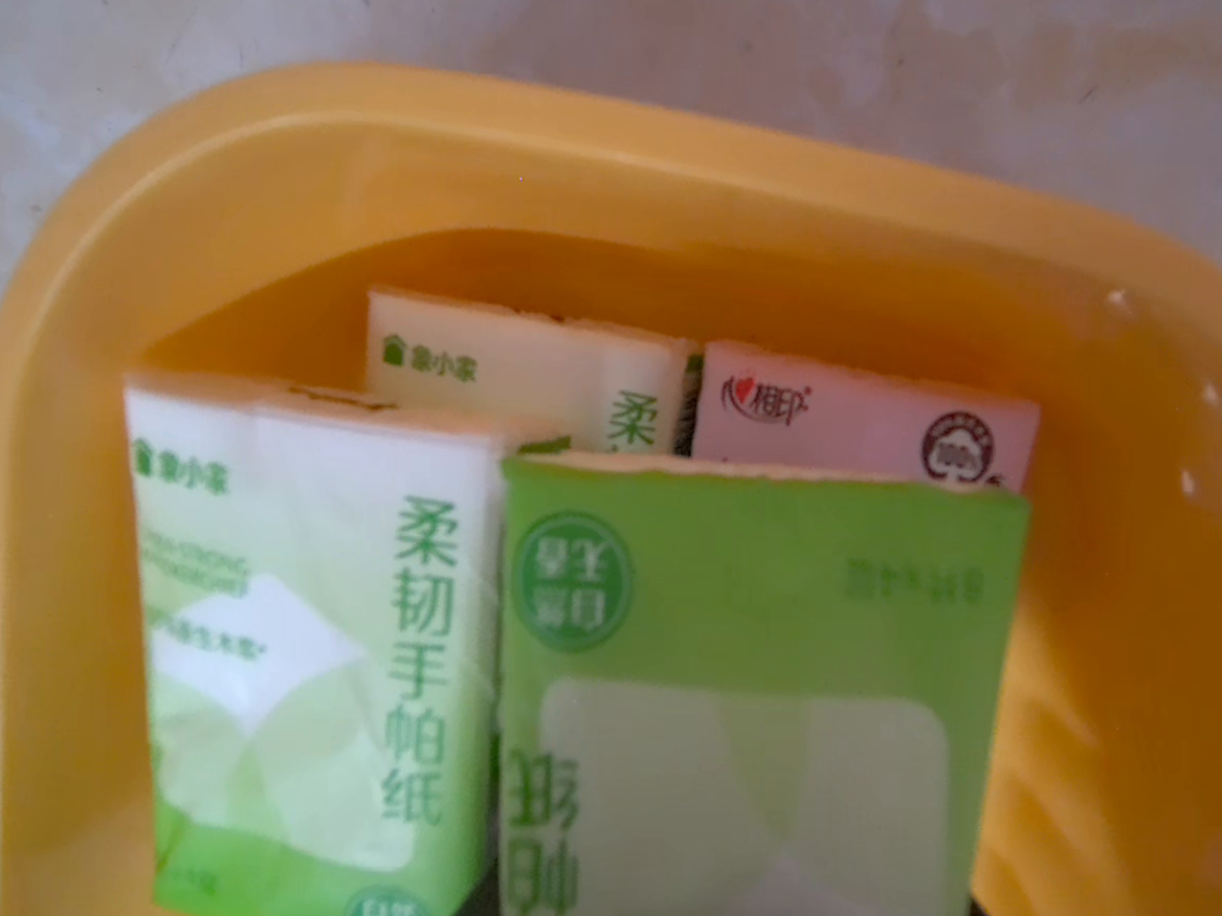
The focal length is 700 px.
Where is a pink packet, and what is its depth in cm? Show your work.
Position in the image: (799, 411)
Edges: (698, 398), (1034, 440)
Size in the image = √((1034 − 698)² + (440 − 398)²) = 339 px
Physical size ≈ 4.9 cm
Depth = focal length × physical size ÷ size in the image = 700 × 4.9 ÷ 339 = 10.1 cm
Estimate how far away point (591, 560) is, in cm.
6.1
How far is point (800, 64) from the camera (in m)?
0.13
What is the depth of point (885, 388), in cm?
10.2
